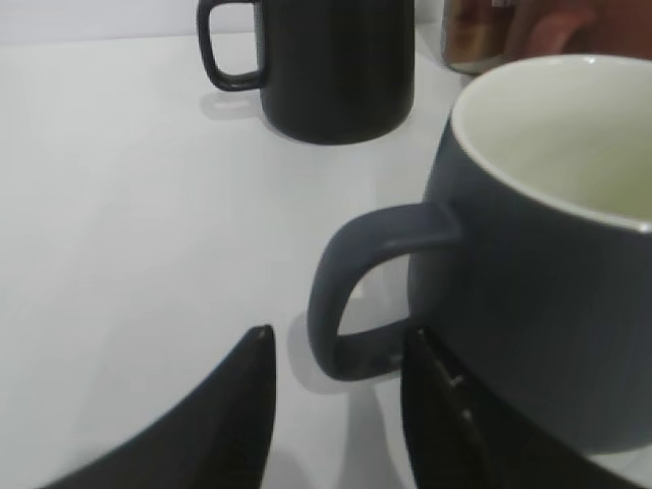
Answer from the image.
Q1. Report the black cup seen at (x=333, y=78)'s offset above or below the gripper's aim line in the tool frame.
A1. Up: 52 mm.

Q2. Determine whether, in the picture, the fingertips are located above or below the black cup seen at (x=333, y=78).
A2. Below.

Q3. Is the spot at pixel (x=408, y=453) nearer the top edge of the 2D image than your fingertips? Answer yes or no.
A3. No.

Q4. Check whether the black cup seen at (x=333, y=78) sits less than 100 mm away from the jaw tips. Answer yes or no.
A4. No.

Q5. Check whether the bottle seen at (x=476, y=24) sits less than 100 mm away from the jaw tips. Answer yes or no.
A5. No.

